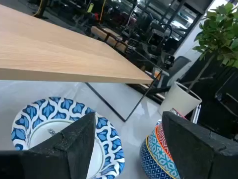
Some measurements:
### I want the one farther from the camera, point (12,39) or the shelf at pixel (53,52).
the shelf at pixel (53,52)

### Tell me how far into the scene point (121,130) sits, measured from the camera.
42.5 cm

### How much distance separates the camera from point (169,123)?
9.5 cm

